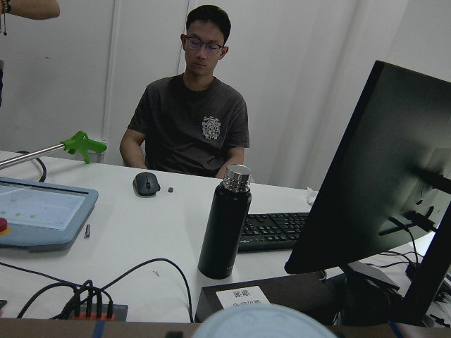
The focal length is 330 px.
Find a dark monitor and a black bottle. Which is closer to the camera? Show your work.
Dark monitor: at (382, 186), depth ≈ 48.3 cm
Black bottle: at (230, 203), depth ≈ 58.2 cm
Depths: 48.3 < 58.2
Answer: dark monitor
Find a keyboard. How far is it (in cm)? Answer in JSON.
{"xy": [266, 232], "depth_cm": 80.8}
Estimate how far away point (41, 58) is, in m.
1.937
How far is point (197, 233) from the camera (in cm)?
77.7
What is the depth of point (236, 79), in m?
2.217
